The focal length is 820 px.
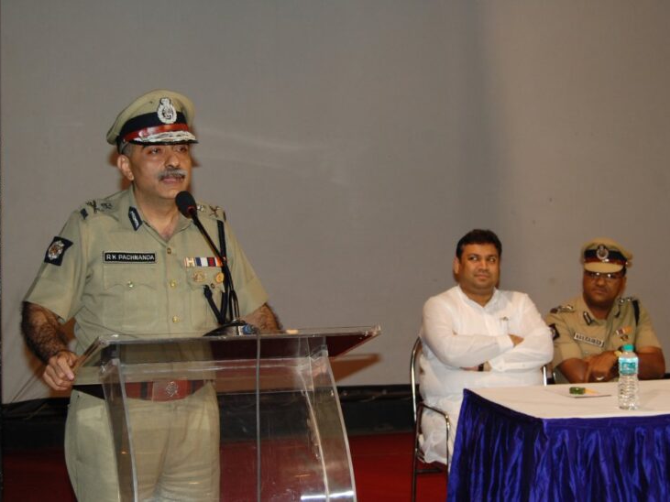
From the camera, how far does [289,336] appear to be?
2096mm

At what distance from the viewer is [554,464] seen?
2.90 meters

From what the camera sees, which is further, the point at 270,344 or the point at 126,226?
the point at 126,226

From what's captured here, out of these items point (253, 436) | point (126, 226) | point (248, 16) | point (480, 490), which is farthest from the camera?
point (248, 16)

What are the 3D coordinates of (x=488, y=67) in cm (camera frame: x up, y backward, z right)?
(148, -662, 124)

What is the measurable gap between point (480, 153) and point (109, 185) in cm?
289

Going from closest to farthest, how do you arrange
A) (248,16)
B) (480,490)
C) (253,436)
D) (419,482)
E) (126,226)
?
1. (253,436)
2. (126,226)
3. (480,490)
4. (419,482)
5. (248,16)

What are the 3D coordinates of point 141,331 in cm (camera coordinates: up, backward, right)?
(-27, -272, -64)

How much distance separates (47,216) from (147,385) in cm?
405

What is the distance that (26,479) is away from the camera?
200 inches

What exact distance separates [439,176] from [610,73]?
5.78ft

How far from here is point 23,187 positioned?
18.8 feet

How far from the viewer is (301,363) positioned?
7.25ft

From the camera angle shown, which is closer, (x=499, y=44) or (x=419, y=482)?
(x=419, y=482)

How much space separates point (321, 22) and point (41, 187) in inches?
94.6

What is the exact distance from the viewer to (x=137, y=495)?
75.8 inches

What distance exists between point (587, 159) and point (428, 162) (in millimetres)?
1377

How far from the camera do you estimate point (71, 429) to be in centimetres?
249

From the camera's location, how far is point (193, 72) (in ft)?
19.6

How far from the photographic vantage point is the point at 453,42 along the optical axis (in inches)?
257

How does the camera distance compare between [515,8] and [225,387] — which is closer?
[225,387]

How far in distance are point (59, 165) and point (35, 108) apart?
1.40 ft

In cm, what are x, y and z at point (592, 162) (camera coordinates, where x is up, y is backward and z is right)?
(73, -677, 213)
